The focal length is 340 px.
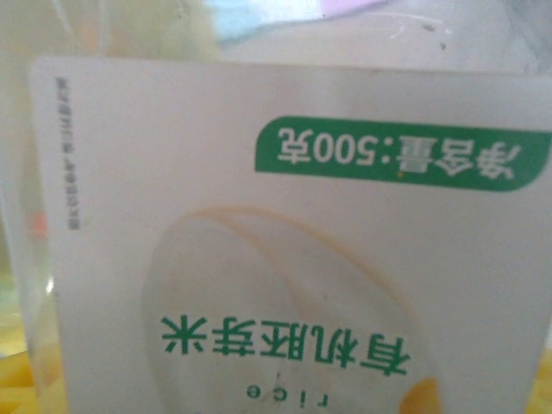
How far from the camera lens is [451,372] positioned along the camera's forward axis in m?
0.055

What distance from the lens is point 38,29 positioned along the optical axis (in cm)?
28.0

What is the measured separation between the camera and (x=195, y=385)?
6.0 cm

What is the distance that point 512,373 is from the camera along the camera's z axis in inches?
2.15

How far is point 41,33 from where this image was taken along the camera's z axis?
0.281 metres
